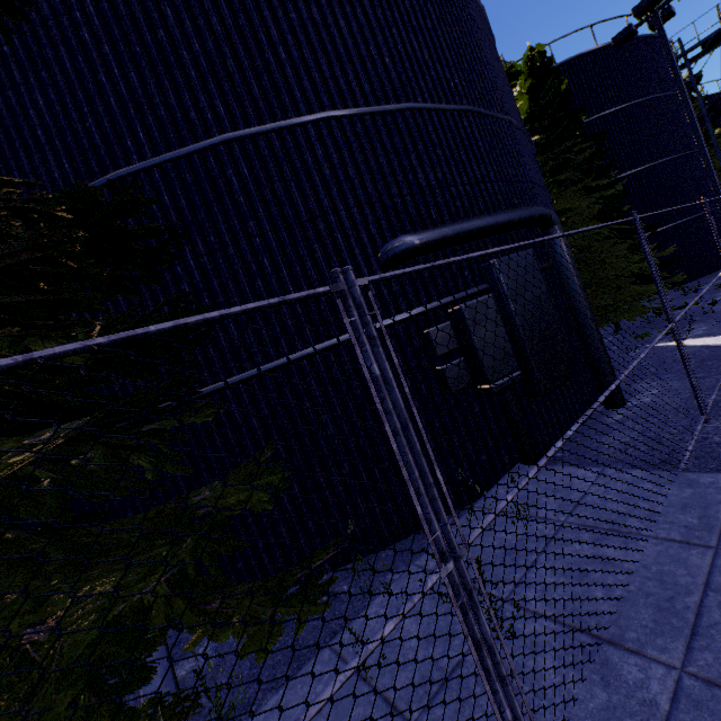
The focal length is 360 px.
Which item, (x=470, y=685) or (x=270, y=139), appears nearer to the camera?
(x=470, y=685)

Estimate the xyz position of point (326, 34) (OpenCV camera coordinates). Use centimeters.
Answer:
(-51, -482, 533)

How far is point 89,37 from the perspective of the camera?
15.6 ft

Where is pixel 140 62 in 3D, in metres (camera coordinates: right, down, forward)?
(-2.94, -3.97, 4.80)

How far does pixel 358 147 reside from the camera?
5320mm

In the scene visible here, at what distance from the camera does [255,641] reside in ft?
6.37

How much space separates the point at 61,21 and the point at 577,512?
8.89 metres

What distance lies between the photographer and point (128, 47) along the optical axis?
4793mm

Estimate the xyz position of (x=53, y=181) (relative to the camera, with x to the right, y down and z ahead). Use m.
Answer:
(-4.15, -2.42, 4.88)

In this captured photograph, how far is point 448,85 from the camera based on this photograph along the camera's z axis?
20.6 feet

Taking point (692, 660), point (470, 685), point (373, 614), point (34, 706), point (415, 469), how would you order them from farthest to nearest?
point (373, 614)
point (470, 685)
point (692, 660)
point (415, 469)
point (34, 706)

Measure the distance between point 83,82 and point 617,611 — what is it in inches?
322

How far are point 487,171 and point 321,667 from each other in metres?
7.38

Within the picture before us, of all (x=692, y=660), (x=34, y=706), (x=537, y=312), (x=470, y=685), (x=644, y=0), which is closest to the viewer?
(x=34, y=706)

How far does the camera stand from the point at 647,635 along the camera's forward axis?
2.52 m

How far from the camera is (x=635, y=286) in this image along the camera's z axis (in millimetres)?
12211

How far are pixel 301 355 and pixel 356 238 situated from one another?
6.14 ft

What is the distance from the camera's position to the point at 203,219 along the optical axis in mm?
4867

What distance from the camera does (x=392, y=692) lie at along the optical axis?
2.81 metres

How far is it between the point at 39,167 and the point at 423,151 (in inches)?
214

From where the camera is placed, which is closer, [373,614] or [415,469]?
[415,469]

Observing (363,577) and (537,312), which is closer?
(363,577)

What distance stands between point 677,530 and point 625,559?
0.60 meters
